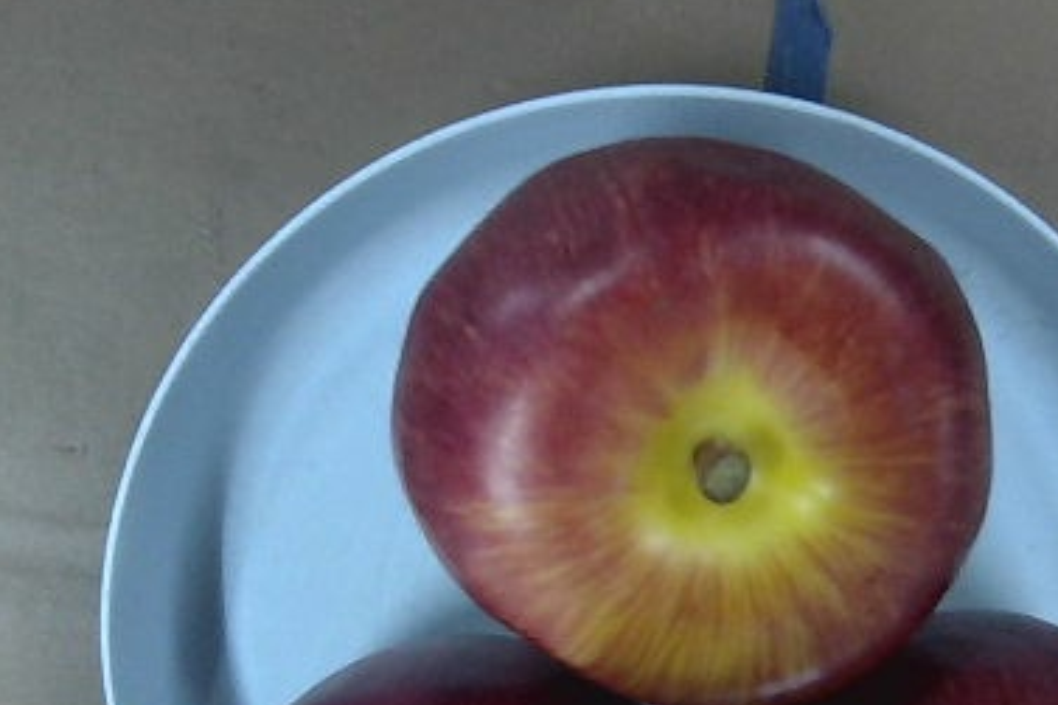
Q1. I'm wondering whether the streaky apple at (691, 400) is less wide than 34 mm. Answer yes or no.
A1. No.

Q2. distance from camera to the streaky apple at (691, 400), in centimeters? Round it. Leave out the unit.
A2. 15

